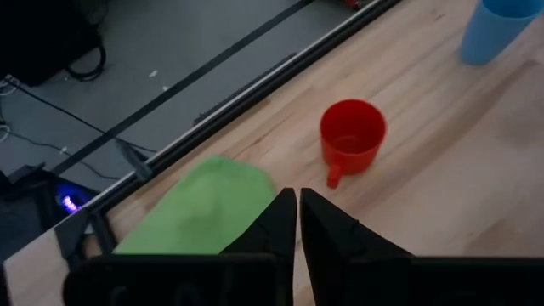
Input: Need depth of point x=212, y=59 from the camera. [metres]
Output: I'd estimate 1.792 m.
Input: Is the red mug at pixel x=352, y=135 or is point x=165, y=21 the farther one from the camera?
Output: Point x=165, y=21 sits farther back.
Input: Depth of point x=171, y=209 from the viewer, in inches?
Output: About 16.7 in.
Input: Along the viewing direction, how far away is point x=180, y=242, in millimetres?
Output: Close to 385 mm.
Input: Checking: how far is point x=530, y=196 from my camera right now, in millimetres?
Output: Its depth is about 380 mm.
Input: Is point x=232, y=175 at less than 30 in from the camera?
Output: yep
